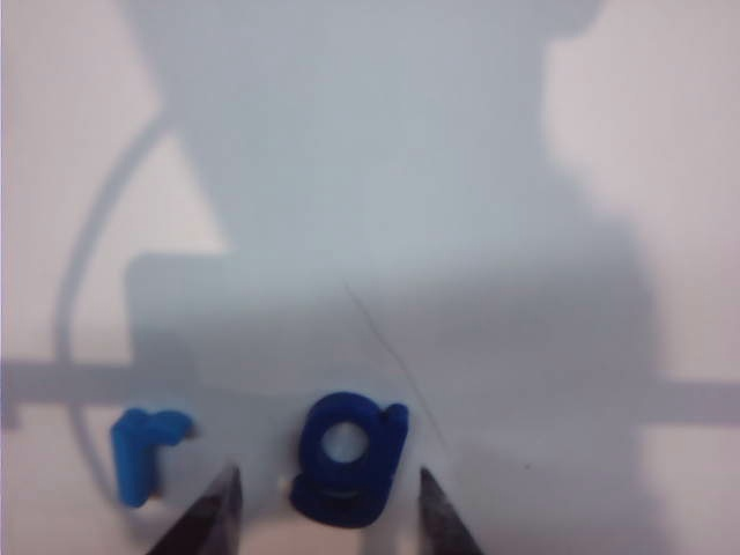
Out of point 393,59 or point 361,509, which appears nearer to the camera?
point 393,59

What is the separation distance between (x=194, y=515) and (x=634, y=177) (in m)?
0.101

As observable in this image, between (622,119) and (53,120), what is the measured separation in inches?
4.49

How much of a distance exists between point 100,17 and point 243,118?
0.033 meters

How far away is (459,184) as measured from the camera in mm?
108

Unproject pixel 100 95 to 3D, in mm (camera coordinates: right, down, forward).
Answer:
(-56, -36, 106)

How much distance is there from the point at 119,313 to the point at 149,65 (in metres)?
0.054

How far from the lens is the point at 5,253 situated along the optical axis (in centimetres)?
11.6

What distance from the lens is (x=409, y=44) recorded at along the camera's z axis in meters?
0.101

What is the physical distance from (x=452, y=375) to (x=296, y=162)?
5.8 cm

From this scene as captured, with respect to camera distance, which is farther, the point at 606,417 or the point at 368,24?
the point at 606,417

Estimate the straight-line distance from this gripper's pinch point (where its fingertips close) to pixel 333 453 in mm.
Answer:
29

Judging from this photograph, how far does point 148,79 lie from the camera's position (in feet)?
0.344

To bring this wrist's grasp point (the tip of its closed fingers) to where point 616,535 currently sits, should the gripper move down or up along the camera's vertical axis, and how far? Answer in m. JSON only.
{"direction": "down", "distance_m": 0.027}

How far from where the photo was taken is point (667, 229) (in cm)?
10.9

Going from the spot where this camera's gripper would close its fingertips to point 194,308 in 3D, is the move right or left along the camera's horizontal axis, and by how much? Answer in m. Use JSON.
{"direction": "left", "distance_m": 0.032}

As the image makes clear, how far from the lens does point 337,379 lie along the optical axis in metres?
0.121

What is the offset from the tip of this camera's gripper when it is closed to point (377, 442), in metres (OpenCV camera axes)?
(0.009, 0.000, 0.023)

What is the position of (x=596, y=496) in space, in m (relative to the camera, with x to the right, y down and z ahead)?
(0.053, 0.053, 0.127)

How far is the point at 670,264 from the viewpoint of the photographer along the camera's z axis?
4.36 inches

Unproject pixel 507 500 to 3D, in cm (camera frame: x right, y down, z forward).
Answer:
(3.2, 5.4, 12.8)

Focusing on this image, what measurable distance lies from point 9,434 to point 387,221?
106 mm

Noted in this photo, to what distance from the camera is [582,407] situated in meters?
0.120

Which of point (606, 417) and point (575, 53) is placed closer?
point (575, 53)

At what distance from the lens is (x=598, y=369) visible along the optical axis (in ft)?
0.386
